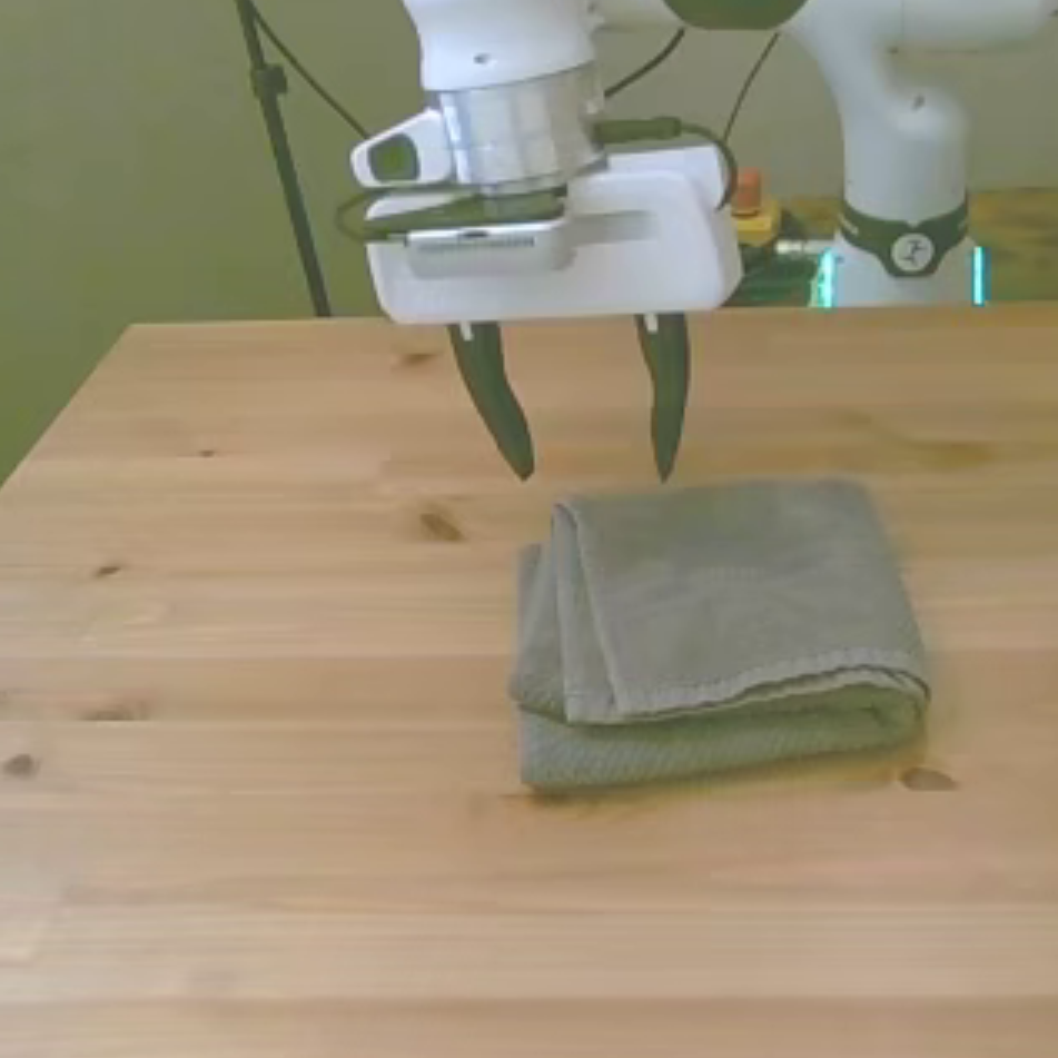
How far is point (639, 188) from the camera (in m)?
0.642
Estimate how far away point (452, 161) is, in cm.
64.2
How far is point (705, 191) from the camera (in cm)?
64.6
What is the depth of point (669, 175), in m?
0.635
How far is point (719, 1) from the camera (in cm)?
61.7
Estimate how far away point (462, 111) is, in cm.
62.5
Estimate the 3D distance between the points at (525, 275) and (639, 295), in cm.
6.3
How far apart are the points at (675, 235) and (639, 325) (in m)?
0.058
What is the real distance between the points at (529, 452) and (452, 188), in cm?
16.4
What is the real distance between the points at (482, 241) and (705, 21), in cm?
16.1
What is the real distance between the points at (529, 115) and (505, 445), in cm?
20.0
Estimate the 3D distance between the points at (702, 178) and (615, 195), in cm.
4.3
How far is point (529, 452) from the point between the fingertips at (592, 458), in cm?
4.0
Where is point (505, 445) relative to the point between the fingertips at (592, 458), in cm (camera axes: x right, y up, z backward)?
-4.9, 0.7, 0.0
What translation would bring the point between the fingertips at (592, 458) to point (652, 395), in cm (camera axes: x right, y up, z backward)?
3.6, 3.5, 4.3
